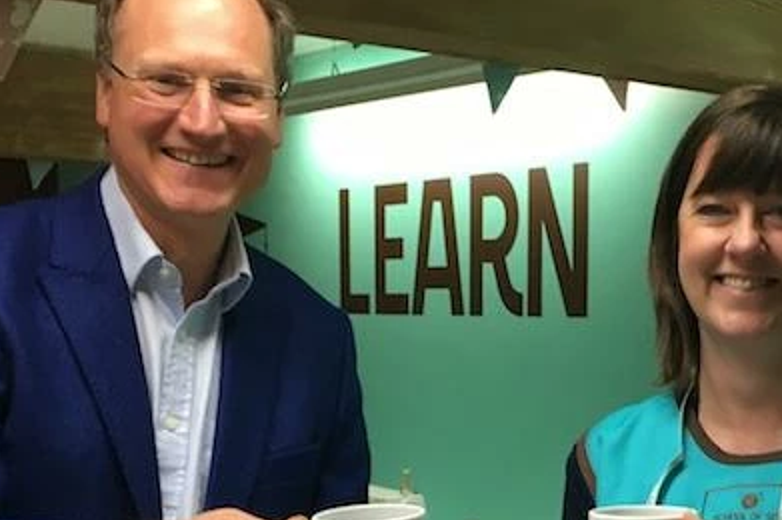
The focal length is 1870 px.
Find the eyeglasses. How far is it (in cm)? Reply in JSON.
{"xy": [217, 87], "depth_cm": 134.4}
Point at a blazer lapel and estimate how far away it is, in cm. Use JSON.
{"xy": [103, 337], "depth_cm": 132.3}
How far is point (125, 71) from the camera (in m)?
1.35
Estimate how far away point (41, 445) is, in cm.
129.8
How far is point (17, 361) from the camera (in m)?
1.30
